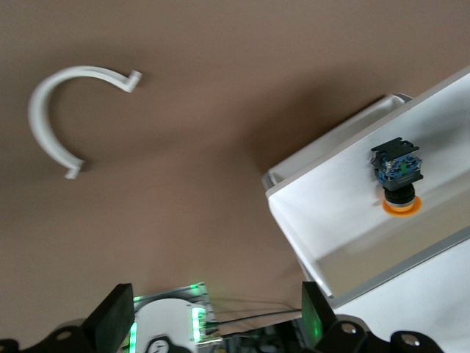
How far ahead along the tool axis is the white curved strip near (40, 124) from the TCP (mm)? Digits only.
241

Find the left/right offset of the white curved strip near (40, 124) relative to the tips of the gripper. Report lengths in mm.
left: 266

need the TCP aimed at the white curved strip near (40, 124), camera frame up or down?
up

